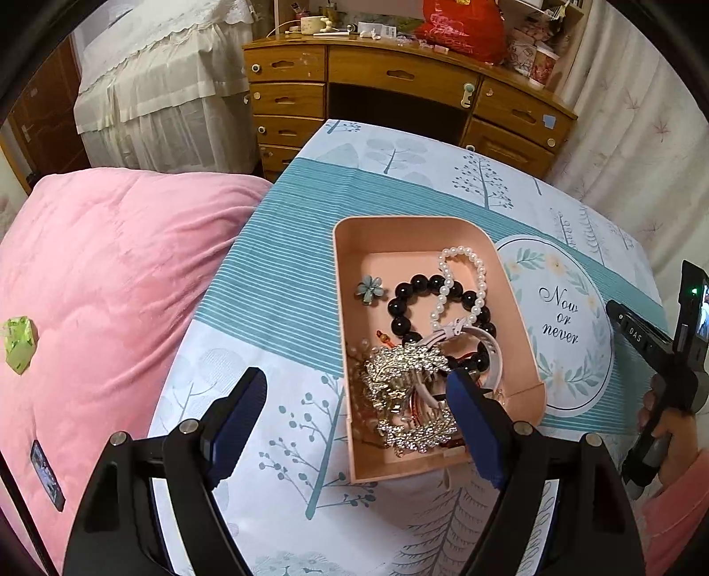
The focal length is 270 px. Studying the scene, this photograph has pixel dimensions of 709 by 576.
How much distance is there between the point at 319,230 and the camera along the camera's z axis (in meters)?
0.252

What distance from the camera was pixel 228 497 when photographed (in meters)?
0.142

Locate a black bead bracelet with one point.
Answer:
(402, 306)

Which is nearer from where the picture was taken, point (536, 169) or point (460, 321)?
point (460, 321)

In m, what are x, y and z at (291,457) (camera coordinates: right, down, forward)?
(-0.042, 0.108, 0.162)

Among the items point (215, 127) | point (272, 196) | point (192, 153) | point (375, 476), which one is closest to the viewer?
point (375, 476)

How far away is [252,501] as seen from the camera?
0.143m

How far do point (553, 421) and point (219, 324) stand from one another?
0.298 metres

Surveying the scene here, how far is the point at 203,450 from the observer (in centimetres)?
6.3

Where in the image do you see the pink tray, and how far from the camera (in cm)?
(399, 231), 21.8 cm

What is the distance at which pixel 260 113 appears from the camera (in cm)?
87.8

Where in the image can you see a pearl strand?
(465, 266)

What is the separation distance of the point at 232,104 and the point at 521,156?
3.757 feet

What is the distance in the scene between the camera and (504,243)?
0.261 m

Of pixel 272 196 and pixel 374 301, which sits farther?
pixel 272 196

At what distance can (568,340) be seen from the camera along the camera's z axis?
0.690 ft

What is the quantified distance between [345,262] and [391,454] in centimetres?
15.2

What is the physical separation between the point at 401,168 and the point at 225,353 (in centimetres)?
28.3

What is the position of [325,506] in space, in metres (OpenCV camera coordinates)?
(-0.019, 0.140, 0.146)

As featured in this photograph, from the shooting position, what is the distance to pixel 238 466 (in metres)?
0.154
